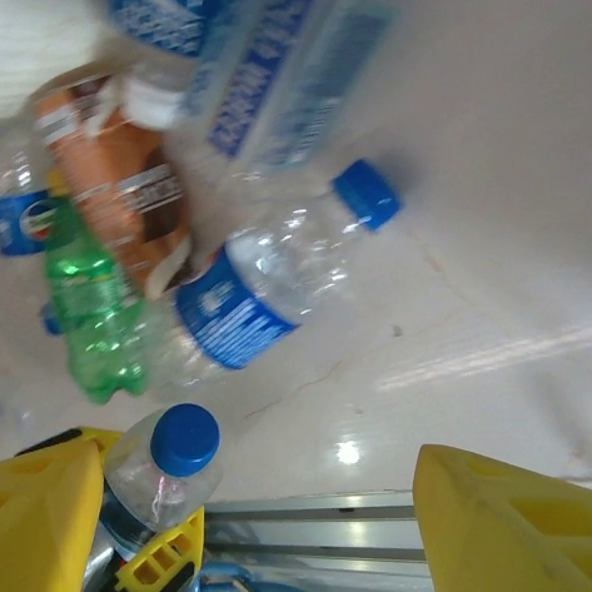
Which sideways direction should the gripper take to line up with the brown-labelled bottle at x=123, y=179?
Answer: Left
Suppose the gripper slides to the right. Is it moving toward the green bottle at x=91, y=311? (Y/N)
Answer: N
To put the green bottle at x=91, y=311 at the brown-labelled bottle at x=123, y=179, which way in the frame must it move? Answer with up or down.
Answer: Up
